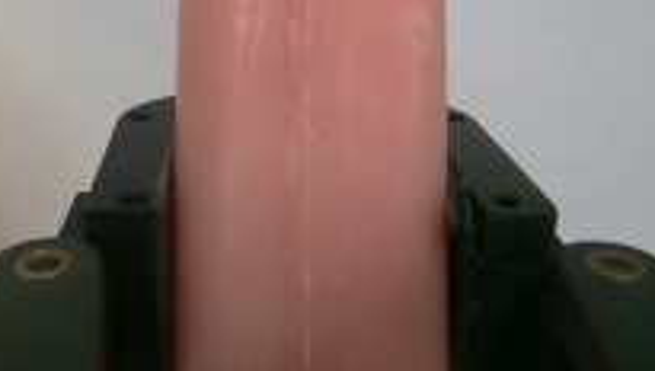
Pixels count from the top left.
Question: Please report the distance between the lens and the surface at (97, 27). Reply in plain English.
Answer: It's about 19.2 centimeters away.

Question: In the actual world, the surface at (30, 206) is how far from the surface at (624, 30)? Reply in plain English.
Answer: 18.5 centimeters

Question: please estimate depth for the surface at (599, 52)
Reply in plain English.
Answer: Somewhere near 22.2 centimeters.

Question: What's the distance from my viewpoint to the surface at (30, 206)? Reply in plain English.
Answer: Somewhere near 17.6 centimeters.

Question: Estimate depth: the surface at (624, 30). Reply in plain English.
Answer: Roughly 22.6 centimeters from the viewpoint.

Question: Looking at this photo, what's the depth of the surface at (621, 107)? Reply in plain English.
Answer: Its depth is about 21.9 centimeters.

